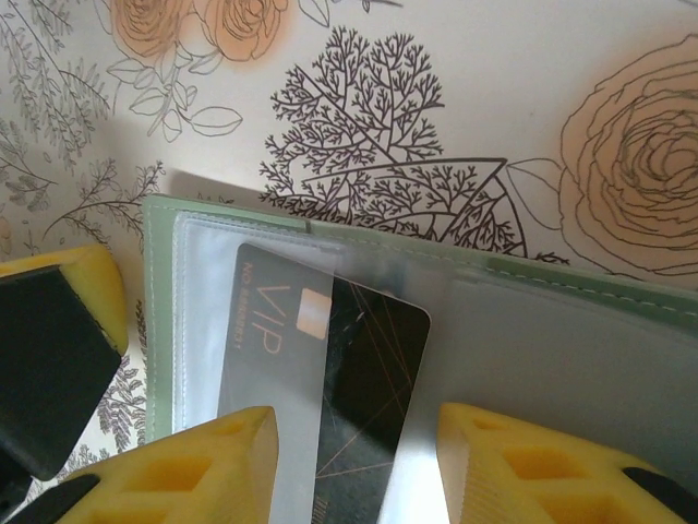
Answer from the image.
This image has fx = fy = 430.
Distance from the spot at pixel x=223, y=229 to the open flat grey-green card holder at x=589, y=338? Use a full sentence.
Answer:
In the real scene, the open flat grey-green card holder at x=589, y=338 and the spot at pixel x=223, y=229 are separated by 9.6 cm, point to point.
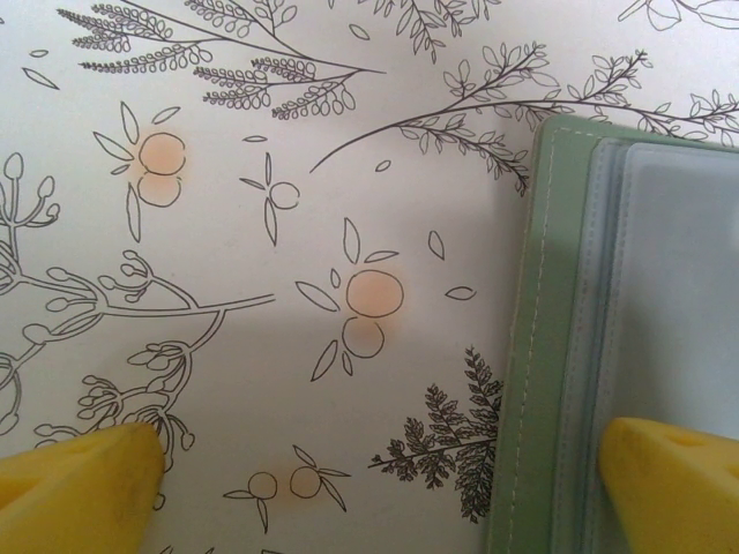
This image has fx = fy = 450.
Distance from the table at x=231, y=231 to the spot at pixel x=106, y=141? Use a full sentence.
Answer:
In the real scene, the spot at pixel x=106, y=141 and the table at x=231, y=231 are separated by 3.6 cm, point to point.
